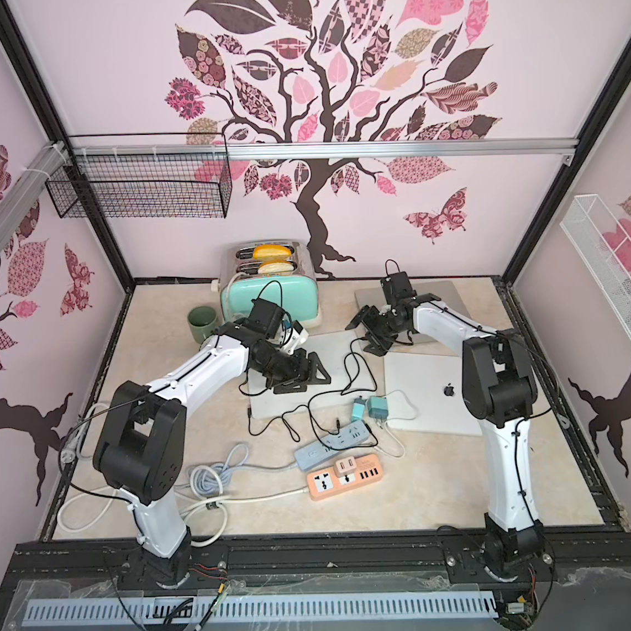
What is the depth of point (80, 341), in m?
1.03
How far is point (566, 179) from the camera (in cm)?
98.8
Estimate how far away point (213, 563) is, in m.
0.75
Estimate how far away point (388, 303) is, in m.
0.91
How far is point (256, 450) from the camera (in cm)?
90.4
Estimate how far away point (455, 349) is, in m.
0.69
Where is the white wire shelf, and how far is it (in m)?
(616, 273), 0.857 m
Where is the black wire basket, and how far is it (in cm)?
(187, 172), 95.2 cm
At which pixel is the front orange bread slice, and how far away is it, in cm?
(266, 268), 99.6 cm
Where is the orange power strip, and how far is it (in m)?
(322, 484), 0.825 m
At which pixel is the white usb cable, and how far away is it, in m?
(417, 414), 0.925 m
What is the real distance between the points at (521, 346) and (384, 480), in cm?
41.5
